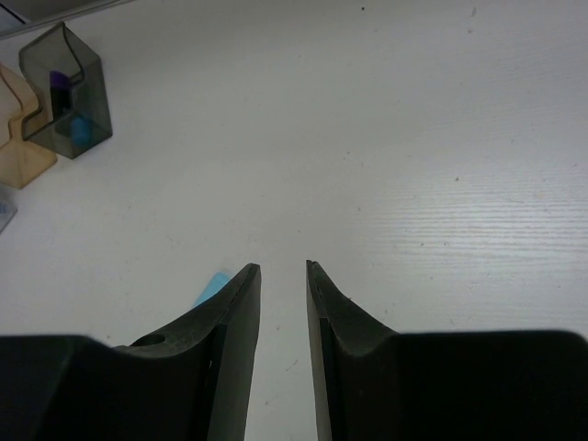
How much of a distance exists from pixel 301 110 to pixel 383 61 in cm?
9.6

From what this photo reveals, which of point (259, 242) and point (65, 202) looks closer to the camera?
point (259, 242)

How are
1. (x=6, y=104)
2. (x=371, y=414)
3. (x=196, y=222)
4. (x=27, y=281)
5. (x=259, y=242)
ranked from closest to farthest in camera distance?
(x=371, y=414) → (x=259, y=242) → (x=196, y=222) → (x=27, y=281) → (x=6, y=104)

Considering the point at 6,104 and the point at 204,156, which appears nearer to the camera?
the point at 204,156

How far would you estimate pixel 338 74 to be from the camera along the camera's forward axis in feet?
1.240

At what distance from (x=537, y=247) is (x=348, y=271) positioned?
0.147 metres

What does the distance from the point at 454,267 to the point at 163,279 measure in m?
0.281

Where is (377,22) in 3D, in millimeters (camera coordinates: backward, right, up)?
(-380, 86, 212)

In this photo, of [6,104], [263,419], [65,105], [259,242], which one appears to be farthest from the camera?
[6,104]

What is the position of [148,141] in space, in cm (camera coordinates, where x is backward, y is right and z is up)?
(-44.5, -18.2, 10.1)

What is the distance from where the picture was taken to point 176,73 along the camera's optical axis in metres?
0.462

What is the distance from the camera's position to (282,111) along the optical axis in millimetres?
389

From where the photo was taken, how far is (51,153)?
488 mm

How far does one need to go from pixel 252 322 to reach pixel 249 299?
13 mm

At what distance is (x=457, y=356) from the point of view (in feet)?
0.106

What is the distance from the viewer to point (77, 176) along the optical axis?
47.1cm

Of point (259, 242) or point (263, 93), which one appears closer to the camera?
point (259, 242)

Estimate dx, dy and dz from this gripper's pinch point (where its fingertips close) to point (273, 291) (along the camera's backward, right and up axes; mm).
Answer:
(-187, -16, -44)

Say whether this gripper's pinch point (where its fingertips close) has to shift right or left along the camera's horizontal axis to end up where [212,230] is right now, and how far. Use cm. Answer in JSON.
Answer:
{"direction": "left", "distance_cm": 8.1}

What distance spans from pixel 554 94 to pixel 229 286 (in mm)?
328

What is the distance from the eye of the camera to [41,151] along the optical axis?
0.479 m

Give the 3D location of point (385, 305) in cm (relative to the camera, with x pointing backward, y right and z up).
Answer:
(-30.0, 7.4, -6.8)

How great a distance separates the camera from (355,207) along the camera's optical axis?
33.2 centimetres

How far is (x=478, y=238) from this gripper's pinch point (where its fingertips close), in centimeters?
20.7

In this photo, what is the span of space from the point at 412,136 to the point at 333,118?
0.267 feet

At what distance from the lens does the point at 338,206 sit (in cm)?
33.8

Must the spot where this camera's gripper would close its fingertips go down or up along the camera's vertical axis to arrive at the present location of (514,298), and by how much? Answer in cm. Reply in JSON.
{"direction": "down", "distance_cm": 3.7}
